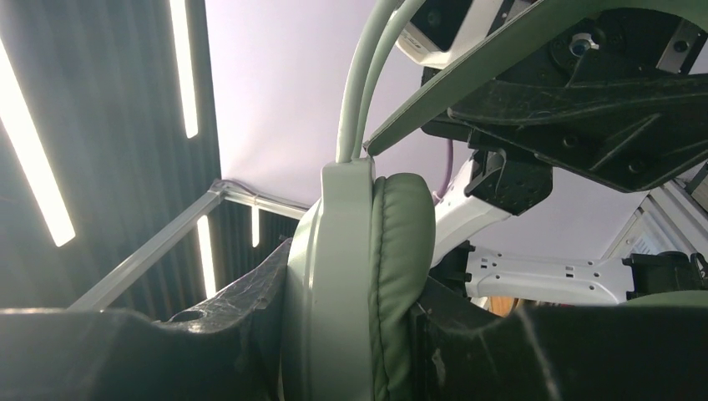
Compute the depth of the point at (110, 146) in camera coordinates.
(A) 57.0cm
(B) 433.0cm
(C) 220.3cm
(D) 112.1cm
(C)
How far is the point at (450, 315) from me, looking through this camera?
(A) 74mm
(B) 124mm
(A)
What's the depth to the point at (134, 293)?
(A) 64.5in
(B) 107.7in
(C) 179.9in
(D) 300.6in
(B)
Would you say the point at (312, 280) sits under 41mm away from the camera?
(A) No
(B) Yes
(A)
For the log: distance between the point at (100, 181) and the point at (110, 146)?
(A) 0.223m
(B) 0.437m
(A)
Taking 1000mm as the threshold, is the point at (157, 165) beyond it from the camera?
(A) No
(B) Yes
(B)
